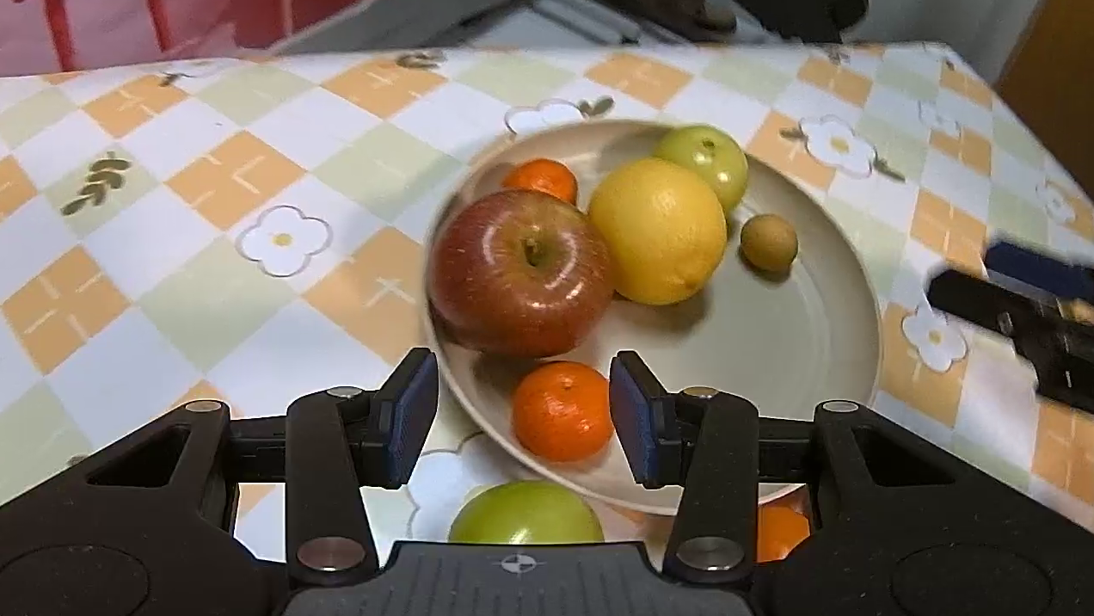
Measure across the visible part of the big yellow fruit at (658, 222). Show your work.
Physical span ≈ 5.7 cm
Edge pixels: (635, 161), (687, 297)
Span in pixels = √((687 − 635)² + (297 − 161)²) = 146 px
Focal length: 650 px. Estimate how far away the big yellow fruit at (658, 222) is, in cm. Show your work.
Distance = focal length × physical span ÷ span in pixels = 650 × 5.7 ÷ 146 = 25.4 cm
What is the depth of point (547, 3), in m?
1.362
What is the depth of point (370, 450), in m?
0.101
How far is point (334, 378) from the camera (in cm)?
23.9
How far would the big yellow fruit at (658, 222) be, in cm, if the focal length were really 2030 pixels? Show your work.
Distance = focal length × physical span ÷ span in pixels = 2030 × 5.7 ÷ 146 = 79.3 cm
